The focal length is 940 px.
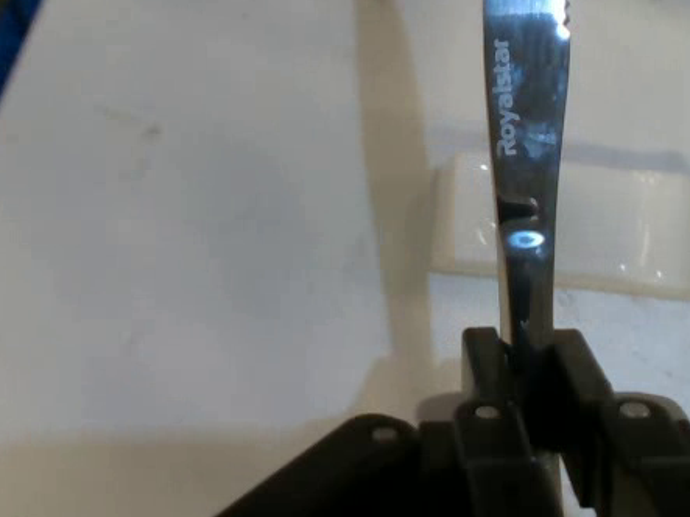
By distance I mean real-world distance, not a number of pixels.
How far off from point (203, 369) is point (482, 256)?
0.08m

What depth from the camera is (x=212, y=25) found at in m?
0.28

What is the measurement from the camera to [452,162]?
0.834 ft

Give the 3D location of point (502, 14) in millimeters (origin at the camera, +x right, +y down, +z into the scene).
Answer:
(27, -42, 161)

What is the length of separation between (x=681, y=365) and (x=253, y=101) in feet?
0.46

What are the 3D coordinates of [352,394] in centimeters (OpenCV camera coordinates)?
(0.2, 3.7, 26.0)

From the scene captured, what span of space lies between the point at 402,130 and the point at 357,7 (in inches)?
1.59

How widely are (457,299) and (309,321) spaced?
0.04m

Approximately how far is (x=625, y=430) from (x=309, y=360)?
139mm

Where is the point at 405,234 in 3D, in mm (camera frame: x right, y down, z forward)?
(17, -7, 266)

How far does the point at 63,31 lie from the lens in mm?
280

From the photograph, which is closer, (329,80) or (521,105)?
(521,105)

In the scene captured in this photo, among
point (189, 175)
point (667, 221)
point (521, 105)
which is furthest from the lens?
point (189, 175)

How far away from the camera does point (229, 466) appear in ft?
0.85

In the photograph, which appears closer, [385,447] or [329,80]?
[385,447]

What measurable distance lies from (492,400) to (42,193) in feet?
0.57

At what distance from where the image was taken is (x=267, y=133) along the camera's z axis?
0.27 meters

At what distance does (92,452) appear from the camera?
0.26m

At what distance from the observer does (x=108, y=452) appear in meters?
0.26

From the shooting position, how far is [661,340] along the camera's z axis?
0.852 feet

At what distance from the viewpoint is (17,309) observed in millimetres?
267

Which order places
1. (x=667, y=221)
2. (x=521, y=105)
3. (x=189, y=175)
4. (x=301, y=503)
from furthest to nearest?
(x=189, y=175) > (x=667, y=221) > (x=521, y=105) > (x=301, y=503)

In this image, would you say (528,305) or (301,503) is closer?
(301,503)
